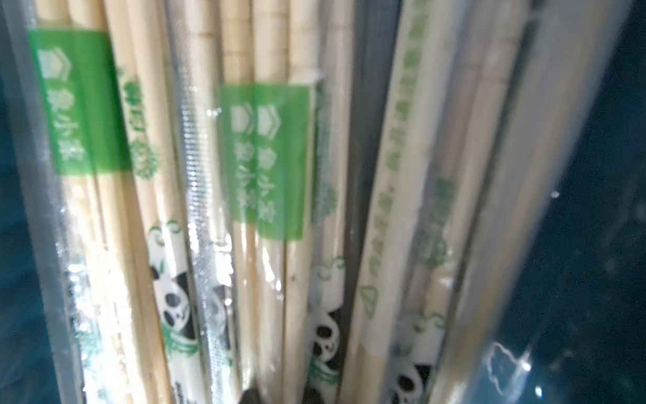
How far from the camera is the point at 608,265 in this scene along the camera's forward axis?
0.257 feet

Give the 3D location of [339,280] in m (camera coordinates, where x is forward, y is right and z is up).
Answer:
(0.079, 0.003, -0.016)

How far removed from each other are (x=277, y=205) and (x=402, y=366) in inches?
1.81

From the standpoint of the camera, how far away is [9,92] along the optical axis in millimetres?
75

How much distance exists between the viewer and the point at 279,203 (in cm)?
6.8

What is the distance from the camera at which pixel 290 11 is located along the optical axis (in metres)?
0.06

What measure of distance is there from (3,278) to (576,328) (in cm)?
14.1

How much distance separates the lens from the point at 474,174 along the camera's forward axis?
0.07 m

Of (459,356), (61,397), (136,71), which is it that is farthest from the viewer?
(61,397)

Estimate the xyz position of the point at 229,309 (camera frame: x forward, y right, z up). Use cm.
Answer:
(8.2, -2.3, -2.4)

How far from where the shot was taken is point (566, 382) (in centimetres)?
8.7

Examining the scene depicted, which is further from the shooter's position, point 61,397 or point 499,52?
point 61,397

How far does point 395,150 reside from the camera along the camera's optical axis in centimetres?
6.9

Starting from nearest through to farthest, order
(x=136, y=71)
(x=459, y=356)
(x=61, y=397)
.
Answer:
1. (x=136, y=71)
2. (x=459, y=356)
3. (x=61, y=397)

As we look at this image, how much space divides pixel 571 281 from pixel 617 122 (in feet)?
0.10

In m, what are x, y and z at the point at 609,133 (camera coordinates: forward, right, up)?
(0.072, 0.052, 0.012)

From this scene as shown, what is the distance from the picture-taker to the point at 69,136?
0.07 m

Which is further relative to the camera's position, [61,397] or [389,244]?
[61,397]

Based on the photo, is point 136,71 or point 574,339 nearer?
point 136,71

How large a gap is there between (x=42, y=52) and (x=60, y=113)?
1.1 cm

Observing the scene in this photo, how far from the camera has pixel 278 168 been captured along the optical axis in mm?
65

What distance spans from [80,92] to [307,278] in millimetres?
58

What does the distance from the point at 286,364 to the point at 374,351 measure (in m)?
0.02
